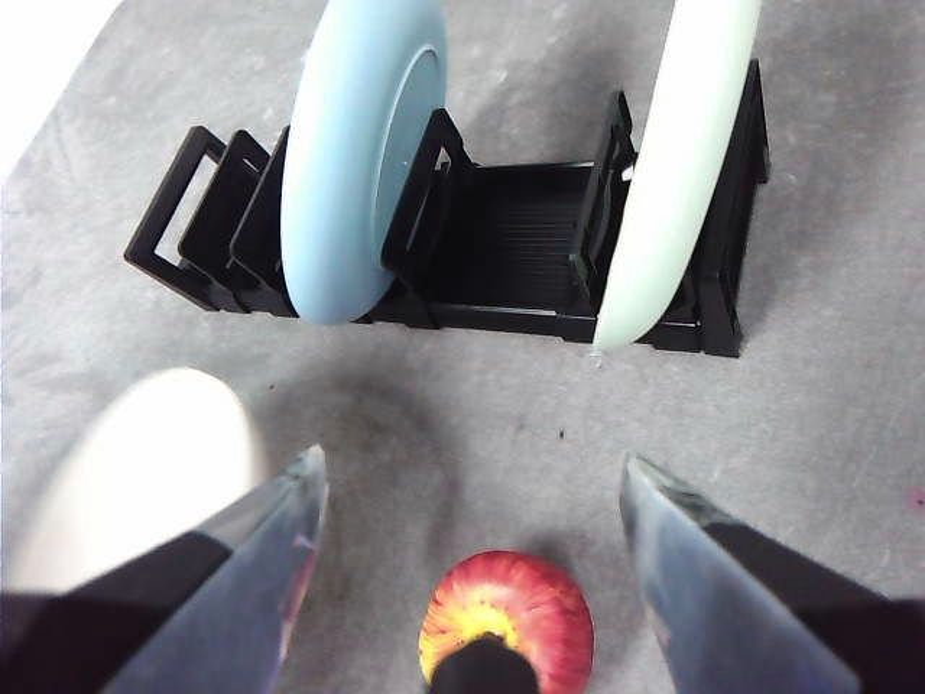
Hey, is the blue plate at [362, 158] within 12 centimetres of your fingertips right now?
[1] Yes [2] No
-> [2] No
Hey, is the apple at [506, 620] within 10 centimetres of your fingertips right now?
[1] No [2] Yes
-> [1] No
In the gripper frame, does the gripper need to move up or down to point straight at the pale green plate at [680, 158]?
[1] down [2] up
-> [2] up
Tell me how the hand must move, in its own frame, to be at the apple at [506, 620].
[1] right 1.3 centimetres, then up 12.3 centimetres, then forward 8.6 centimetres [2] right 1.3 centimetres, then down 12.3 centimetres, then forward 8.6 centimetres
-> [2] right 1.3 centimetres, then down 12.3 centimetres, then forward 8.6 centimetres
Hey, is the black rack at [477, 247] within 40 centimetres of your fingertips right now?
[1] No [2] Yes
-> [2] Yes
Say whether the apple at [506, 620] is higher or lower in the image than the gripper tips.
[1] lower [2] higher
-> [1] lower
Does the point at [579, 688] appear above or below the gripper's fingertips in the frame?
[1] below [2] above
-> [1] below
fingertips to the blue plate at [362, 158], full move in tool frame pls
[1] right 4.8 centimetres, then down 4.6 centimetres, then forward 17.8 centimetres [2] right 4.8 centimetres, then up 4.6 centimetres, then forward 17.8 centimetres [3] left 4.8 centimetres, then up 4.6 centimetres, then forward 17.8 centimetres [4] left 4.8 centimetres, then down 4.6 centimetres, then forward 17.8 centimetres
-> [3] left 4.8 centimetres, then up 4.6 centimetres, then forward 17.8 centimetres
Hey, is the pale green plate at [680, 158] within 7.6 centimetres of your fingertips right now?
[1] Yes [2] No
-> [2] No
